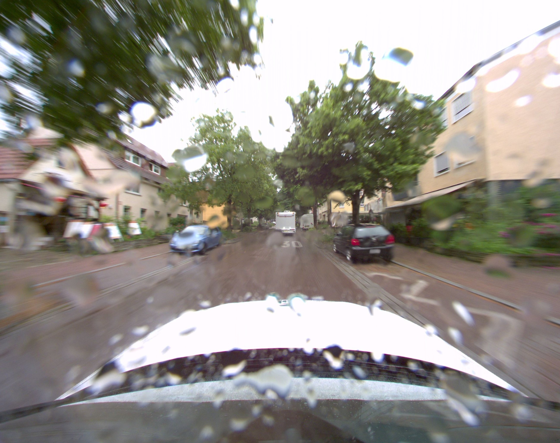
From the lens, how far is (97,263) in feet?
25.7

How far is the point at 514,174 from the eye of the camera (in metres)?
10.6

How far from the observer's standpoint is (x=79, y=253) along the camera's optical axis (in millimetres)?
9743

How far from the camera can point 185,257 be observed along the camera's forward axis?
9.84 m

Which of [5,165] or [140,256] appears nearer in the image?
[140,256]

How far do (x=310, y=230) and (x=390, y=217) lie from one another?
8.56 m

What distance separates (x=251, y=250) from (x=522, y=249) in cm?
1031

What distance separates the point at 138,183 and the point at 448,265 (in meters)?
21.9

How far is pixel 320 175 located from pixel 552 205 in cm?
983

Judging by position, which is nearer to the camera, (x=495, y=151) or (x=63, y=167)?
(x=495, y=151)

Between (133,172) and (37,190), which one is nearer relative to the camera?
(37,190)

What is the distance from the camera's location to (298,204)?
119 ft

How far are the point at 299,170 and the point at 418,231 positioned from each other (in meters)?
6.76

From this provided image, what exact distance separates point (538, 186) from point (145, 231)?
2074cm

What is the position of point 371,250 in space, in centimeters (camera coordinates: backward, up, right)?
(-736, -106, 306)

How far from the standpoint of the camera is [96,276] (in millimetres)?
6147

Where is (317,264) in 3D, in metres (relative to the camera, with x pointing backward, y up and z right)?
(-7.45, -1.54, 1.20)

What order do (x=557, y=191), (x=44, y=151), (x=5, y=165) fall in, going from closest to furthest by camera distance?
(x=44, y=151) < (x=557, y=191) < (x=5, y=165)

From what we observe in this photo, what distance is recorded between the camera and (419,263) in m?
6.96

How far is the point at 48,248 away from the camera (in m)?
9.77

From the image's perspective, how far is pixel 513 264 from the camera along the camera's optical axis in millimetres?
6142

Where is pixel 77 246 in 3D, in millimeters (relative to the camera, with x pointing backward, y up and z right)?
(-9784, -1213, -9639)

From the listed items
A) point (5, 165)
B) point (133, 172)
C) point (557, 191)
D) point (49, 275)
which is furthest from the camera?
point (133, 172)
